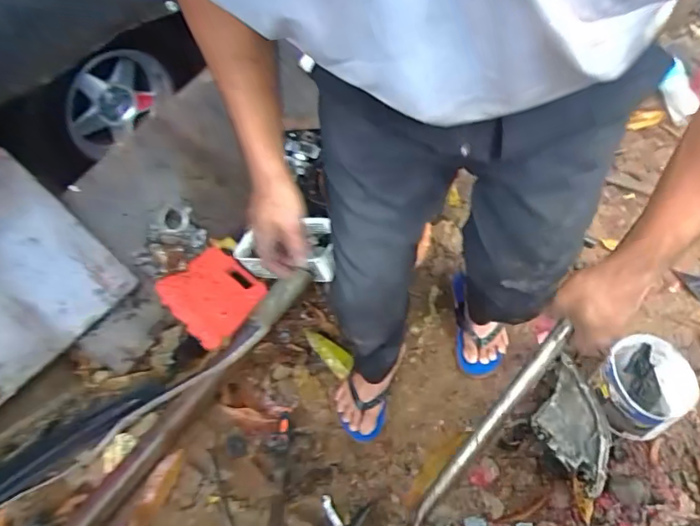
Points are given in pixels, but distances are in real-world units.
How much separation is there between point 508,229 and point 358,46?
0.399 metres

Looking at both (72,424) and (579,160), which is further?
(72,424)

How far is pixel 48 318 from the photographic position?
3.747 ft

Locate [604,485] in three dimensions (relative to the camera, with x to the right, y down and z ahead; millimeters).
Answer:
(485, 423, 967)

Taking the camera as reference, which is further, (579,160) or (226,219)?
(226,219)

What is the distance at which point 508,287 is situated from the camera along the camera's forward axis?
698 mm

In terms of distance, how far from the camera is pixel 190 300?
124.1 cm

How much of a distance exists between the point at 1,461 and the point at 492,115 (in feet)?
4.409

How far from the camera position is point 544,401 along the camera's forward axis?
1.024 m

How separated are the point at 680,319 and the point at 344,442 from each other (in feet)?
2.790

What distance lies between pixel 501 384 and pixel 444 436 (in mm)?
179

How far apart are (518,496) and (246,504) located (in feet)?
1.772

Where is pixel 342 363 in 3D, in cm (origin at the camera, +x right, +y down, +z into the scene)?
(-1.9, 23.3, 118.2)

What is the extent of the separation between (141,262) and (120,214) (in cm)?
13.5

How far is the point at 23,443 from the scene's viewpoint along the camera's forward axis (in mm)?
1213

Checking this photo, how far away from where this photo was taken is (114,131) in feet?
7.091

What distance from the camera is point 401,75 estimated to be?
37.3cm

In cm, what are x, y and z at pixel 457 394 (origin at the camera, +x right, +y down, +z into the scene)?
(24.0, 29.5, 113.5)

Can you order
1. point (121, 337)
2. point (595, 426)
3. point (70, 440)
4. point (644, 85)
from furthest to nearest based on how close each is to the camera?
point (121, 337)
point (70, 440)
point (595, 426)
point (644, 85)

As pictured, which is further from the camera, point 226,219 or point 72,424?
point 226,219

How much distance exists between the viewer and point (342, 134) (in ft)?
2.002

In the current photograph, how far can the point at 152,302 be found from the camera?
1.343m

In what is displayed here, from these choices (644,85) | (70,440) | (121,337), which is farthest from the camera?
(121,337)
